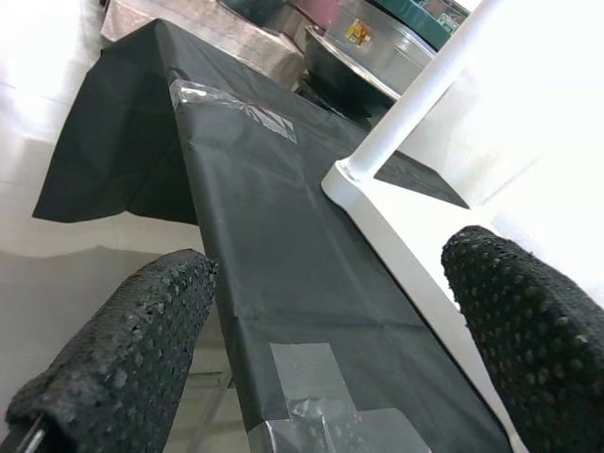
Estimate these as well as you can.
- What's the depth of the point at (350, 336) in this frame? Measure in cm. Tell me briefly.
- Looking through the camera, the point at (350, 336) is about 31.8 centimeters away.
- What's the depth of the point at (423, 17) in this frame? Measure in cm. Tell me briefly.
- Looking through the camera, the point at (423, 17) is about 81.0 centimeters away.
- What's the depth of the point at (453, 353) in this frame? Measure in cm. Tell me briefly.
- Looking through the camera, the point at (453, 353) is about 39.3 centimeters away.
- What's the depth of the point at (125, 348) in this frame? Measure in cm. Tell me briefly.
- Looking through the camera, the point at (125, 348) is about 6.0 centimeters away.
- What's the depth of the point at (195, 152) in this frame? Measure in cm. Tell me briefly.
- Looking through the camera, the point at (195, 152) is about 38.2 centimeters away.
